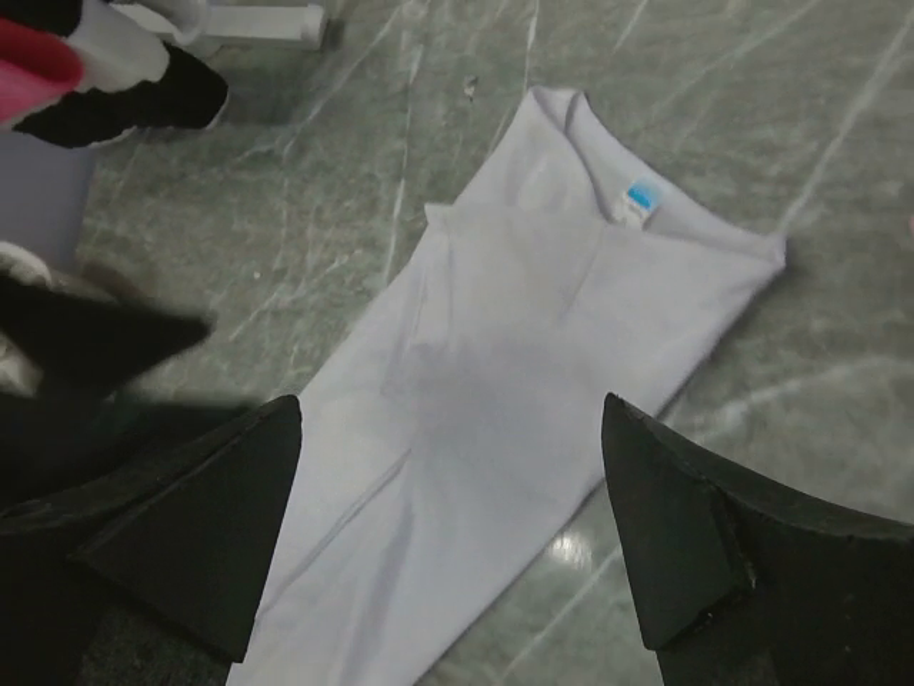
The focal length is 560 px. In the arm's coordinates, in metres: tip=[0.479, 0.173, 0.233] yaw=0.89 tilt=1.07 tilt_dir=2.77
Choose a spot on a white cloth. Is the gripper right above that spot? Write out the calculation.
White cloth: pixel (452, 425)
Where the gripper would land: (640, 407)
Gap right in the image ~ -0.131 m
Gap up in the image ~ -0.013 m
Image right, in the arm's axes = (cos(yaw), sin(yaw)) = (cos(0.89), sin(0.89)) = (0.629, 0.777)
Image up, in the arm's axes = (-sin(yaw), cos(yaw)) = (-0.777, 0.629)
Move = gap right * image right + gap up * image up = -0.131 * (0.629, 0.777) + (-0.013) * (-0.777, 0.629) = (-0.072, -0.110) m
New position = tip + move = (0.479, 0.173) + (-0.072, -0.110) = (0.407, 0.063) m
Length of the move = sqrt((-0.072)**2 + (-0.110)**2) = 0.131 m
Lined up (within 0.02 m)? 0.131 >= 0.02, so no
